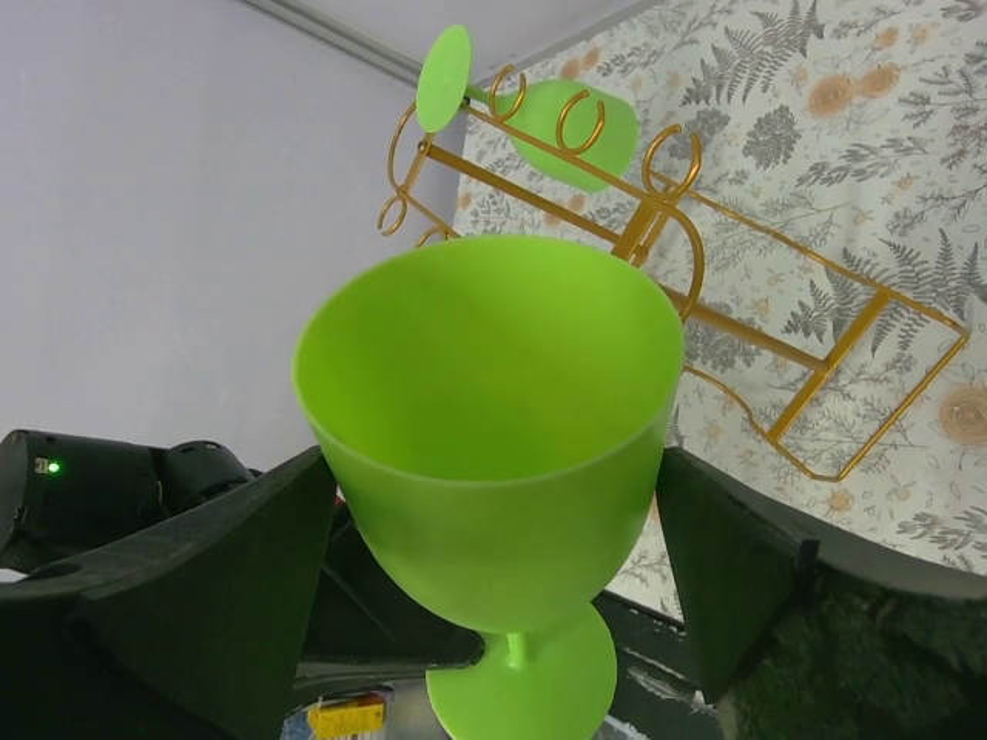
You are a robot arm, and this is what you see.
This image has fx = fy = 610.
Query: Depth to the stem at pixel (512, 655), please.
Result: 9.0 in.
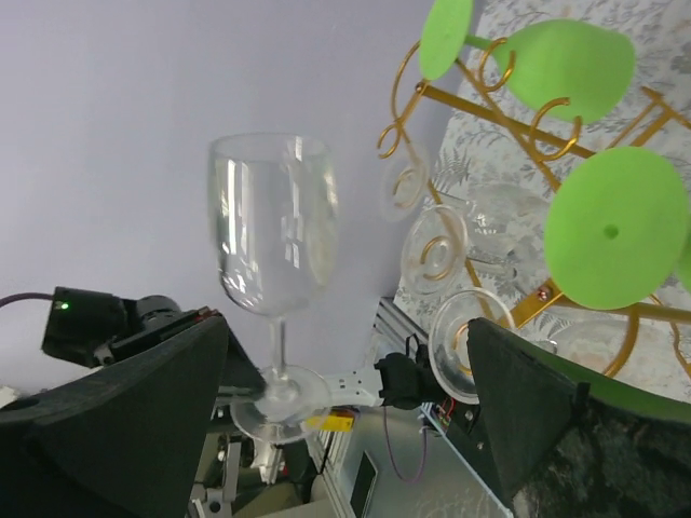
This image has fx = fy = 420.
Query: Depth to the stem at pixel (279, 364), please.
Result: 11.6 in.
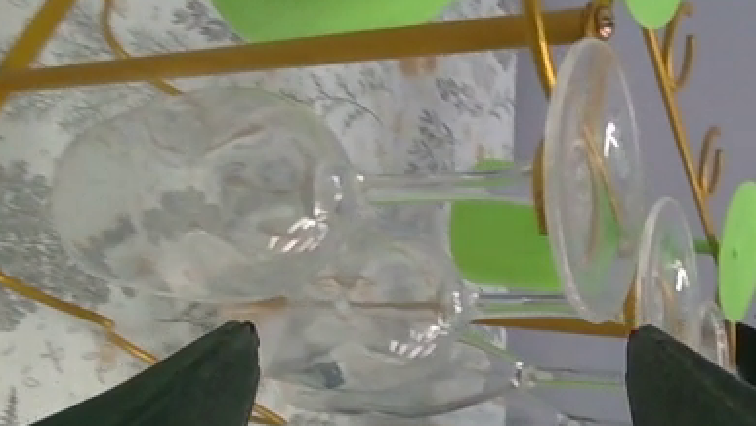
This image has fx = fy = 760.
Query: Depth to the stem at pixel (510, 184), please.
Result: 7.5 in.
